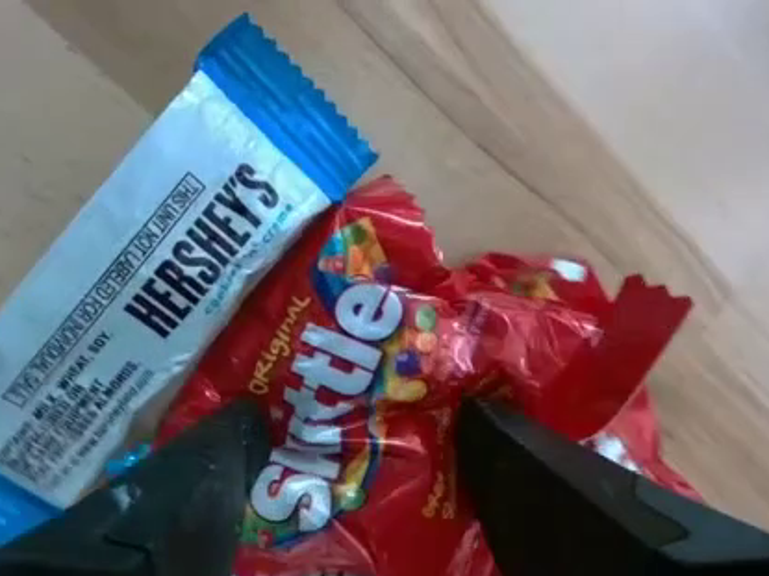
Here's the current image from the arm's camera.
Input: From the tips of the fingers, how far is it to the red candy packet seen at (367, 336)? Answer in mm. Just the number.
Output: 20
